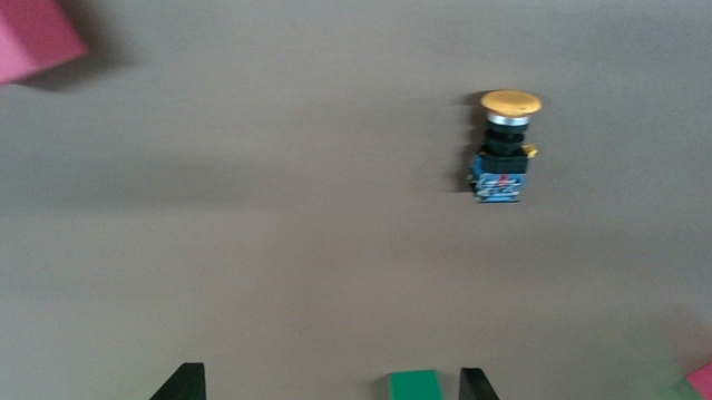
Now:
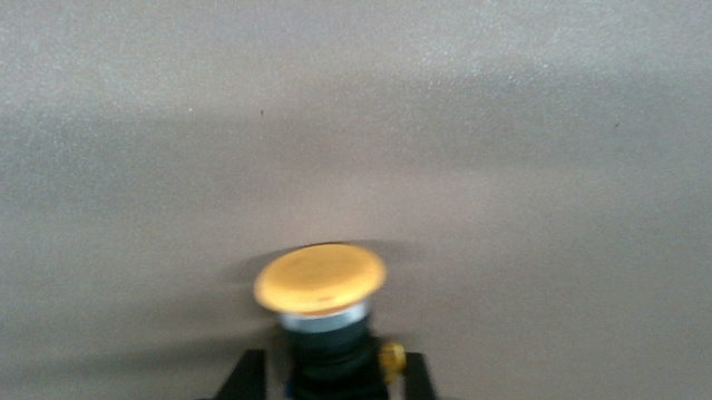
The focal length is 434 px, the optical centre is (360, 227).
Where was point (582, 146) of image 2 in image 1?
[637, 55]
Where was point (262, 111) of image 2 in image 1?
[491, 21]
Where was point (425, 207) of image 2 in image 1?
[553, 78]
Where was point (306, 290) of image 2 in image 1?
[506, 107]
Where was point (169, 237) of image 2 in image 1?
[432, 79]
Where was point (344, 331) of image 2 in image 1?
[518, 127]
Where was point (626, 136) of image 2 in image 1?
[660, 52]
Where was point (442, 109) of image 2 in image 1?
[574, 29]
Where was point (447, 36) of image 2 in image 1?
out of view
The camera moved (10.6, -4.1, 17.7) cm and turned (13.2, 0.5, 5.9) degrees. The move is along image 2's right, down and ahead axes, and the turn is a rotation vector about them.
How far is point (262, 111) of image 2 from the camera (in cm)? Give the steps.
Same point in image 1: (491, 21)
Lens distortion: small
Corrected for the turn = (491, 21) rotated by (-13.2, -0.5, -5.9) degrees = (462, 123)
Disparity in x = 462 − 262 = 200 px
Pixels from centre = 462 − 360 = 102 px
Depth = (focal length × move right − pixels from centre × move ahead) / disparity = (434 × 10.6 − 102 × 17.7) / 200 = (4600.4 − 1805.4) / 200 = 2795 / 200 = 14.0 cm
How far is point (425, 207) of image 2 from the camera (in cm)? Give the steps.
Same point in image 1: (553, 78)
Lens distortion: small
Corrected for the turn = (553, 78) rotated by (-13.2, -0.5, -5.9) degrees = (528, 166)
Disparity in x = 528 − 425 = 103 px
Pixels from centre = 528 − 360 = 168 px
Depth = (focal length × move right − pixels from centre × move ahead) / disparity = (434 × 10.6 − 168 × 17.7) / 103 = (4600.4 − 2973.6) / 103 = 1626.8 / 103 = 15.8 cm
